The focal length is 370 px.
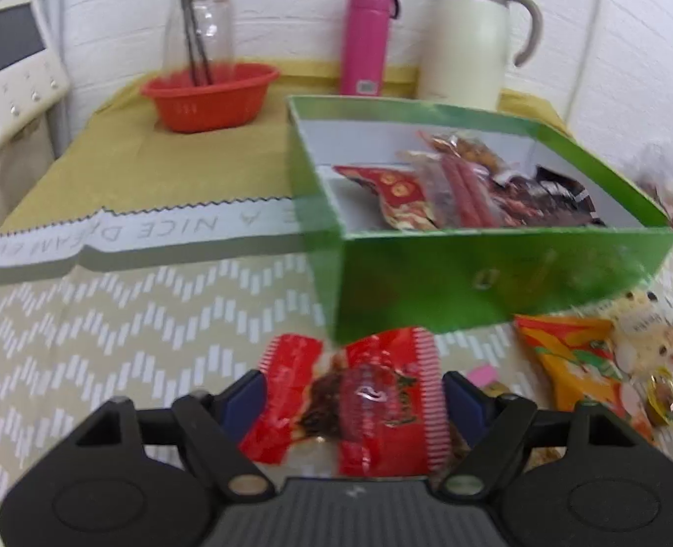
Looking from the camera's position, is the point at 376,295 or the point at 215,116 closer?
the point at 376,295

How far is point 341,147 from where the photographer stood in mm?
325

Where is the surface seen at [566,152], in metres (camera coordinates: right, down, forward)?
(0.238, -0.130, 0.317)

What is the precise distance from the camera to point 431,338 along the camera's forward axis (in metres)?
0.14

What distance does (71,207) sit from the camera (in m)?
0.27

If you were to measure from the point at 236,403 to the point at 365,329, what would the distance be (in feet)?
0.28

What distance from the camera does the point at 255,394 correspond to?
120mm

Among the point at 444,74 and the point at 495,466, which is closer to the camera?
the point at 495,466

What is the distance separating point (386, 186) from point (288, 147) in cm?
8.6

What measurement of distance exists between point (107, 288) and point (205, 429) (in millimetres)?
172

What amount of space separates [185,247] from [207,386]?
111 millimetres

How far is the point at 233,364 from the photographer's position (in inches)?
6.75

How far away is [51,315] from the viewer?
180 mm

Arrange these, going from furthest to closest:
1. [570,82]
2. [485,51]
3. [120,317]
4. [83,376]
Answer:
[570,82] > [485,51] > [120,317] > [83,376]

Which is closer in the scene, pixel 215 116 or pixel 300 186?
pixel 300 186

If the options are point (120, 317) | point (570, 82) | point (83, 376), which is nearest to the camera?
point (83, 376)

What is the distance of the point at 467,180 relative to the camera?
0.22m

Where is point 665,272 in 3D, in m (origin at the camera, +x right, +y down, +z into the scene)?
(0.344, -0.006, 0.272)

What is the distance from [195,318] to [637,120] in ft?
3.41

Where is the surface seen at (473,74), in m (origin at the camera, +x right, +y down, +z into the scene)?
(0.193, -0.291, 0.450)

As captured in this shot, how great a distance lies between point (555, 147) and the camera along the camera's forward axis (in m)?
0.33

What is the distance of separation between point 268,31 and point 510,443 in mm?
595

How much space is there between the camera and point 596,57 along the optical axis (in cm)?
52.9
